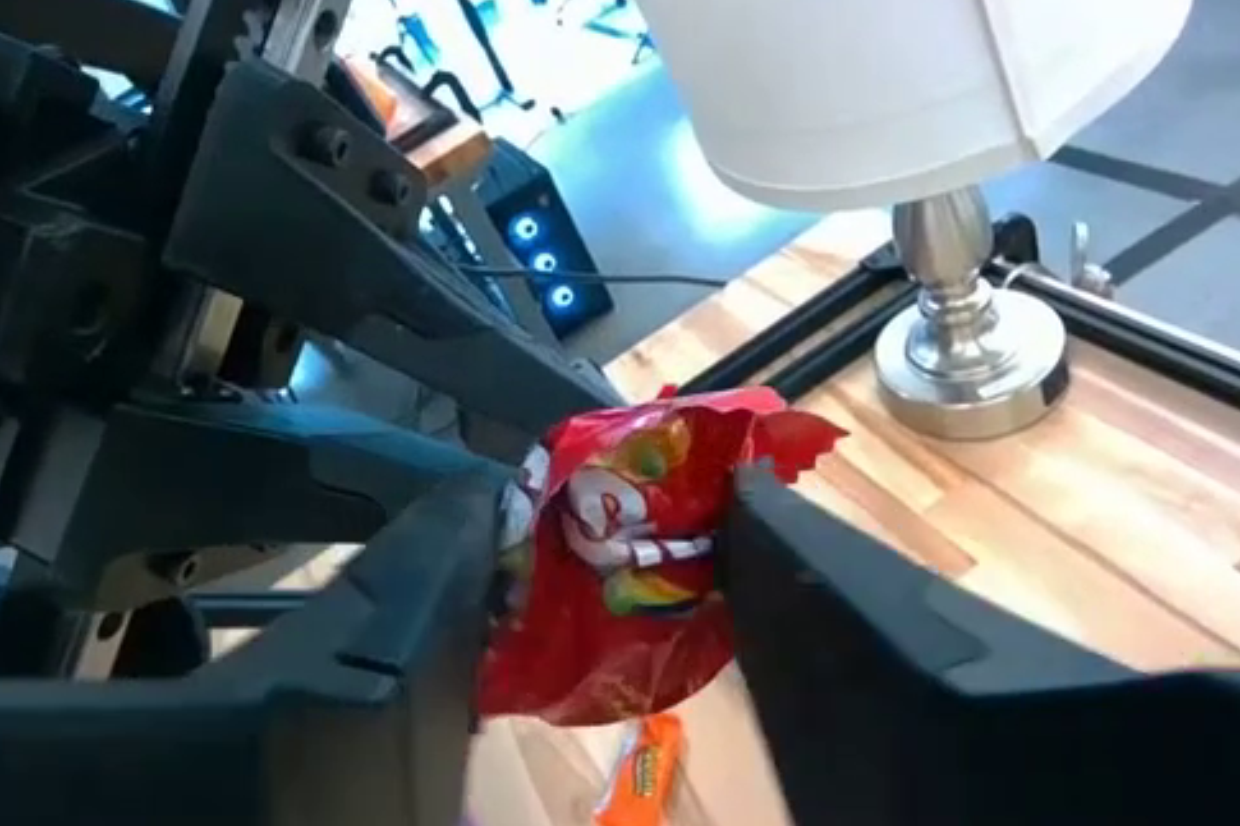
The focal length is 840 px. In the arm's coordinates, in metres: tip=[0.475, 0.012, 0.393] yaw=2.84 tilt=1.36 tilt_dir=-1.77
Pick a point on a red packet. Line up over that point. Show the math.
Red packet: at (625, 530)
Where the gripper would land: (627, 514)
Gap right in the image ≈ 0.001 m
Gap up in the image ≈ -0.008 m
Image right, in the arm's axes = (cos(yaw), sin(yaw)) = (cos(2.84), sin(2.84)) = (-0.955, 0.297)
Image up, in the arm's axes = (-sin(yaw), cos(yaw)) = (-0.297, -0.955)
Move = gap right * image right + gap up * image up = 0.001 * (-0.955, 0.297) + (-0.008) * (-0.297, -0.955) = (0.001, 0.008) m
New position = tip + move = (0.475, 0.012) + (0.001, 0.008) = (0.476, 0.020) m
Distance to move = sqrt(0.001^2 + 0.008^2) = 0.008 m
Lined up to begin with (within 0.02 m)? 0.008 < 0.02, so yes
